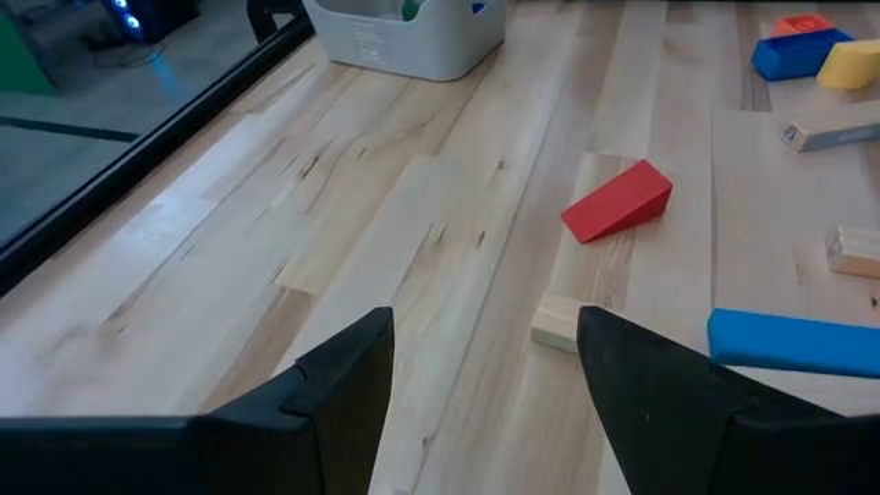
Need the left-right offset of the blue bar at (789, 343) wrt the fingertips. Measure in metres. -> 0.152 m to the right
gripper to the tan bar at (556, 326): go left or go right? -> right
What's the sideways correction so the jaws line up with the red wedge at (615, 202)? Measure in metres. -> 0.098 m to the right
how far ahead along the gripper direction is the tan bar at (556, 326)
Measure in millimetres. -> 105 mm
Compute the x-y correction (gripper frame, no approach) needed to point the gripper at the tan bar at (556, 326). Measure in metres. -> 0.047 m to the right / 0.059 m down
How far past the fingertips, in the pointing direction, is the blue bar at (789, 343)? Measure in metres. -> 0.084 m
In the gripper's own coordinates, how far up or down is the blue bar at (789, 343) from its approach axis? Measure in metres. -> 0.056 m down
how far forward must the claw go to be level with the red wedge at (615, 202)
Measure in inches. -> 7.1 in
